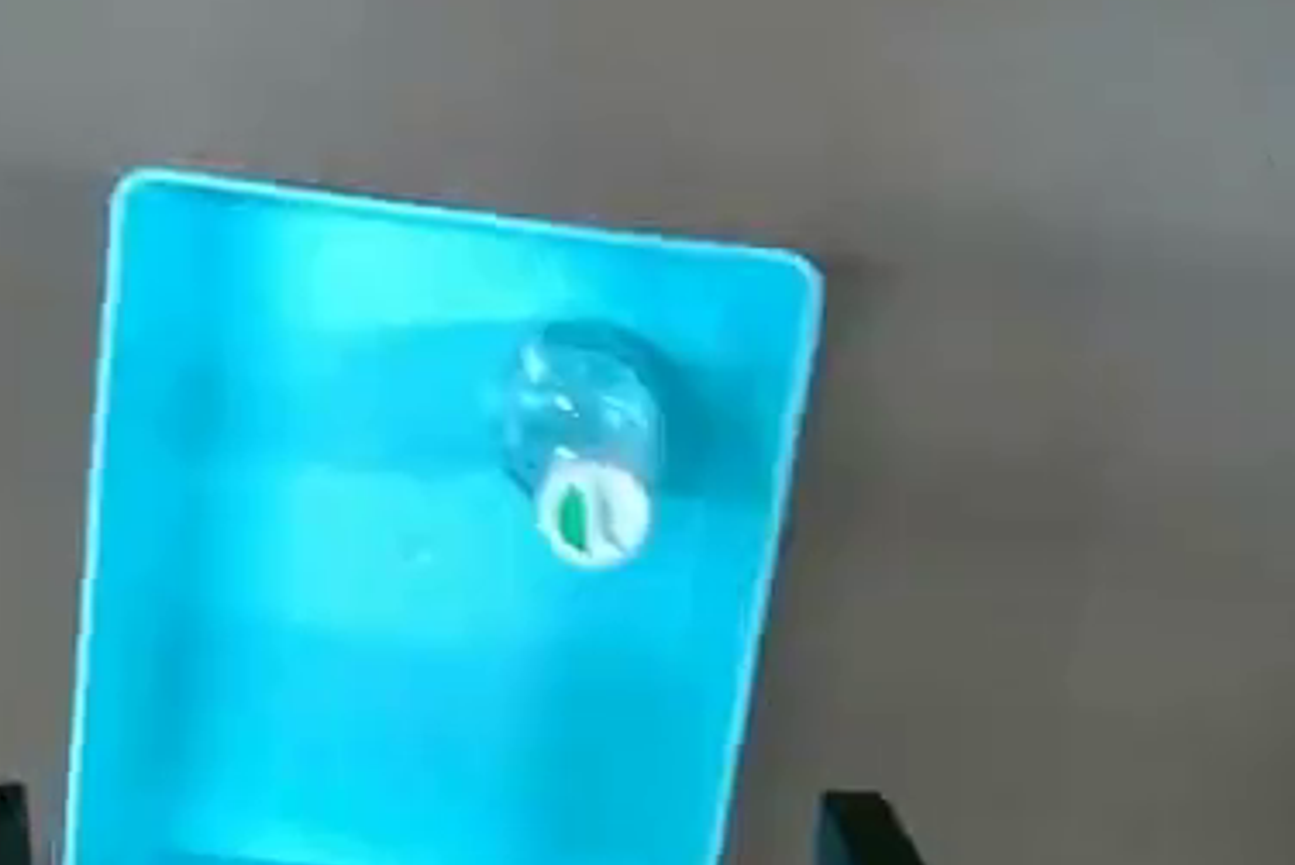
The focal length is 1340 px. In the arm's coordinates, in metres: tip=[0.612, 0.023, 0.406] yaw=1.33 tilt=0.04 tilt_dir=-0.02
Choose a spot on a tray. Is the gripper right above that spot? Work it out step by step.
Tray: at (170, 670)
Spot straight below the gripper: (490, 338)
Offset right in the picture ≈ -0.139 m
Offset up in the picture ≈ -0.142 m
Picture right, in the arm's axes = (cos(yaw), sin(yaw)) = (cos(1.33), sin(1.33)) = (0.238, 0.971)
Picture up, in the arm's axes = (-sin(yaw), cos(yaw)) = (-0.971, 0.238)
Move = offset right * picture right + offset up * picture up = -0.139 * (0.238, 0.971) + (-0.142) * (-0.971, 0.238) = (0.105, -0.169) m
New position = tip + move = (0.612, 0.023) + (0.105, -0.169) = (0.717, -0.146) m
Distance to move = sqrt(0.105^2 + (-0.169)^2) = 0.199 m
Lined up (within 0.02 m)? 0.199 >= 0.02, so no
